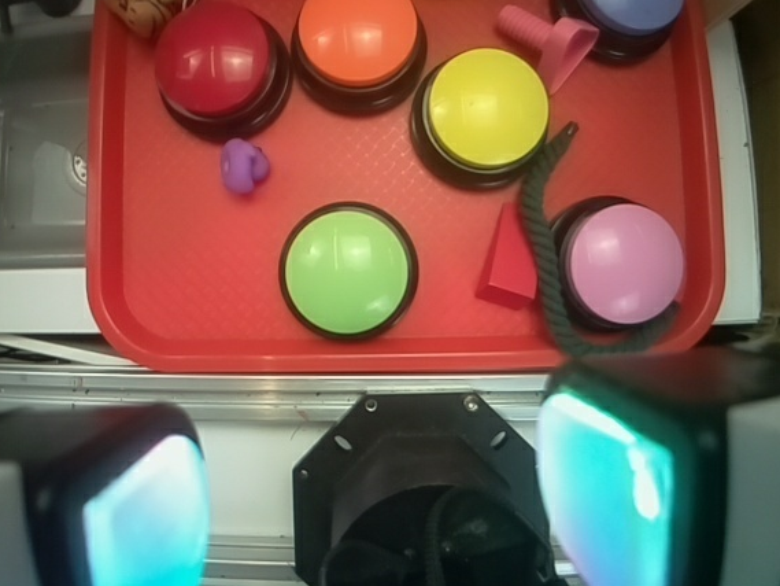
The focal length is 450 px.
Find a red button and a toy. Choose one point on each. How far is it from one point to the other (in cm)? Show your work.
Red button: pixel (220, 63), depth ≈ 25.4 cm
Toy: pixel (246, 166), depth ≈ 26.5 cm
Gap in the image plane ≈ 5.9 cm
Depth gap = 26.5 - 25.4 = 1.1 cm
Distance = sqrt(gap in the image plane^2 + depth gap^2) = sqrt(5.9^2 + 1.1^2) = 6.0 cm
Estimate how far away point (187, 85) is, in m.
0.257
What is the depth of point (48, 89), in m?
0.301
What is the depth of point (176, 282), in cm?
28.7
